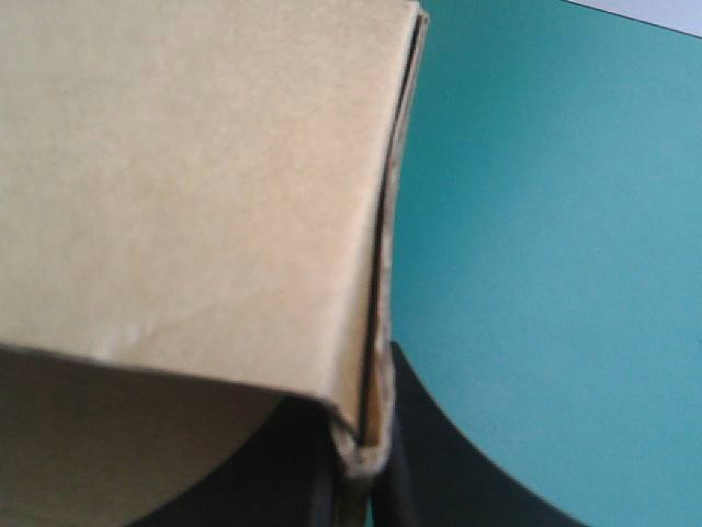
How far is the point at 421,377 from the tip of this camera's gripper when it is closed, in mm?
153

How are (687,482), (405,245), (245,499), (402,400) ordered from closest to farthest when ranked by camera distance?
(245,499), (402,400), (687,482), (405,245)

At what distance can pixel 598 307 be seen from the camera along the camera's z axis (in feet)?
0.901

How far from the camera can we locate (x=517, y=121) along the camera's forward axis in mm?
345

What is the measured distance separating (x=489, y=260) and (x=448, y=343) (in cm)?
5.3

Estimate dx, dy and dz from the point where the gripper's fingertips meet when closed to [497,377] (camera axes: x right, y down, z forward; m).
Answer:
(0.070, 0.035, 0.140)

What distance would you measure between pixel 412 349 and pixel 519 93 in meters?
0.190

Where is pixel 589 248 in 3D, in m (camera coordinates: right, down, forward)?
(0.129, 0.006, 0.293)

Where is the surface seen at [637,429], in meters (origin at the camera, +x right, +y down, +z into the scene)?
(0.128, 0.085, 0.243)

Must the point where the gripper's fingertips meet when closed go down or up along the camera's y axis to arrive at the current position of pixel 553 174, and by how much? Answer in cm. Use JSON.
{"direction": "up", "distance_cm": 7.0}

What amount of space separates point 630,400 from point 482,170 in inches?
5.79

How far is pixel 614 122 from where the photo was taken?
336mm

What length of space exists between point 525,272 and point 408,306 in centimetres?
6.5

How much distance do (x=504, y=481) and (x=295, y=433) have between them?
0.030 meters

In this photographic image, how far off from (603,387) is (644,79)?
209 mm

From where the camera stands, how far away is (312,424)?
8.4 centimetres

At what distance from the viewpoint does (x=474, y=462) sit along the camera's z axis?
0.244 ft

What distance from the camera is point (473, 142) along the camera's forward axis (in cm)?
34.0

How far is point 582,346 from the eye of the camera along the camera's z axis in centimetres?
26.5

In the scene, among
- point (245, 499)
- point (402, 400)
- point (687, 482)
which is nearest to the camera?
point (245, 499)

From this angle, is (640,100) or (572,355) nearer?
(572,355)

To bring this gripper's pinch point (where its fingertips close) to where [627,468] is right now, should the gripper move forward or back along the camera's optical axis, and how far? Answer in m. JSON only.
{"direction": "forward", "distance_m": 0.113}

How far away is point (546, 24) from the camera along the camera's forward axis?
15.37 inches

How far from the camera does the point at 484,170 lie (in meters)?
0.328

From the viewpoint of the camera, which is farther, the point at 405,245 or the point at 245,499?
the point at 405,245

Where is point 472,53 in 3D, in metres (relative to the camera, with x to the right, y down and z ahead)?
(0.086, -0.130, 0.383)

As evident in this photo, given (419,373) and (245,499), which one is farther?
(419,373)
